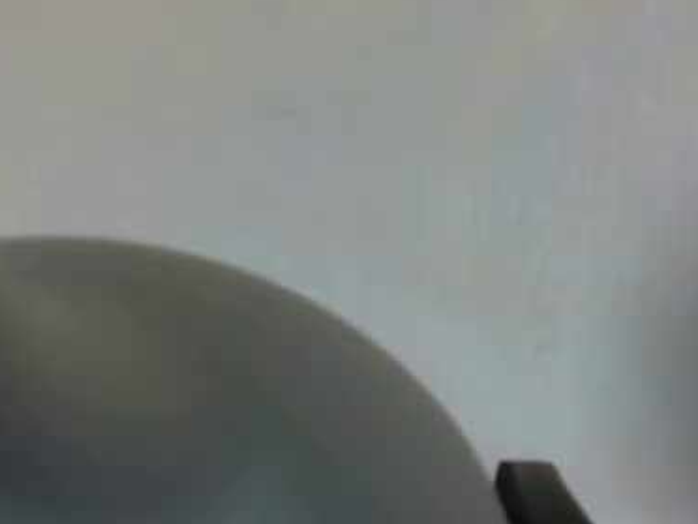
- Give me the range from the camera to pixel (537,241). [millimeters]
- 237 mm
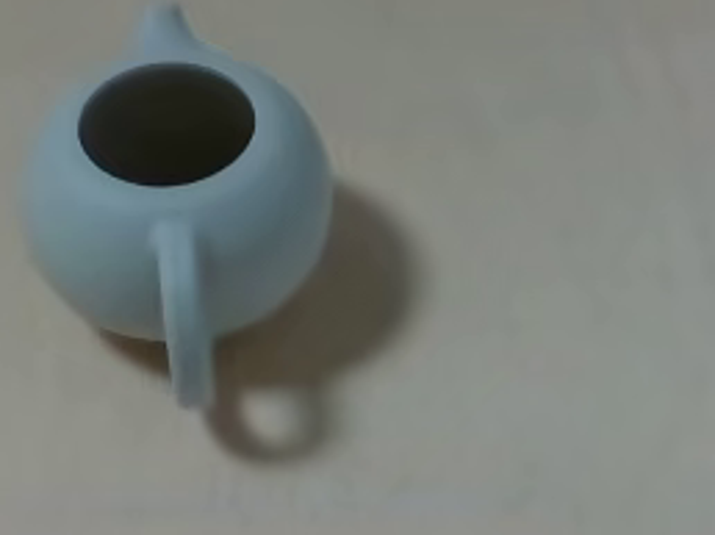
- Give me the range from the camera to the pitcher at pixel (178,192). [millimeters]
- 437 mm
